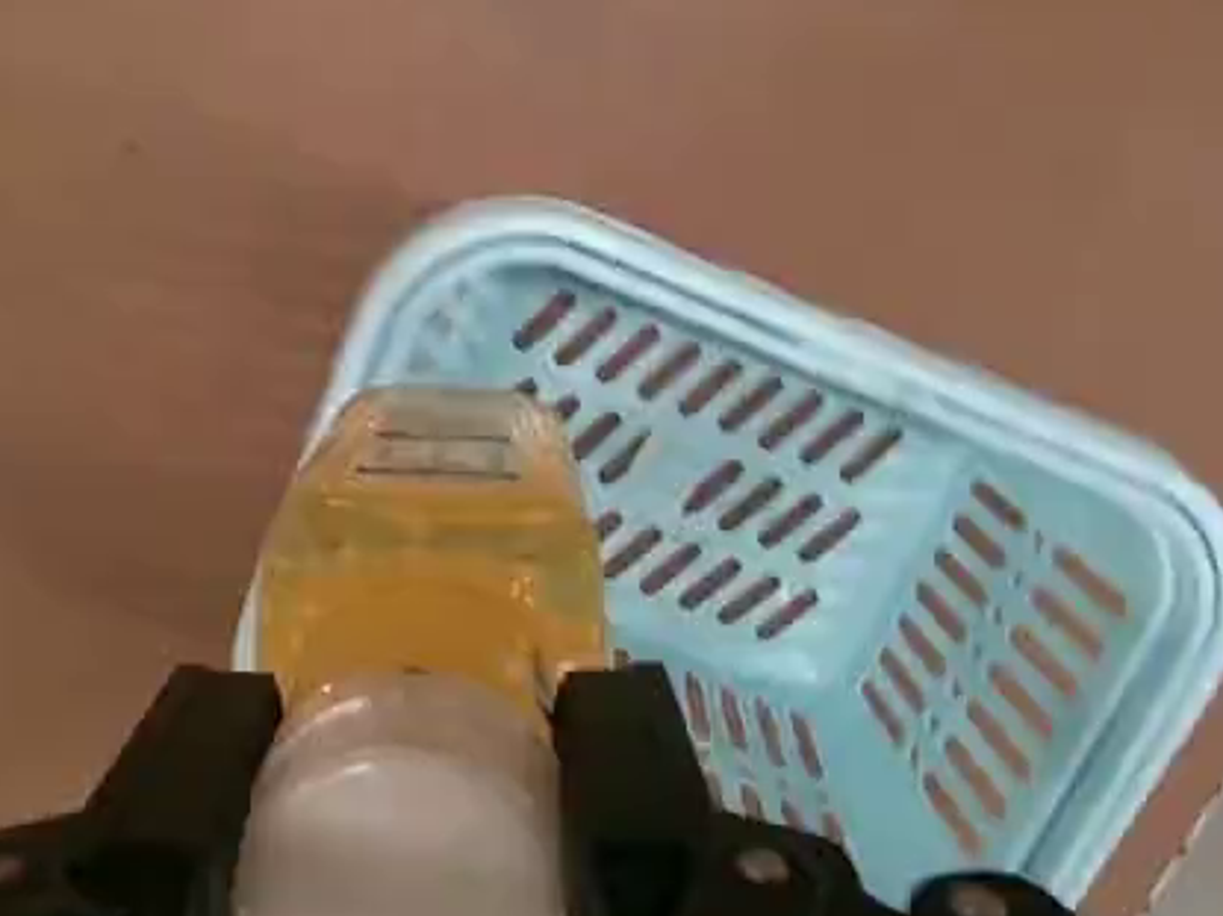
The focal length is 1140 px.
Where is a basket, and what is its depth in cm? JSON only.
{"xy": [959, 578], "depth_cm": 53.0}
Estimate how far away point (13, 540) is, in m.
0.588
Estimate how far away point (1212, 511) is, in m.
0.381
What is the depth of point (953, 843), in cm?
46.7
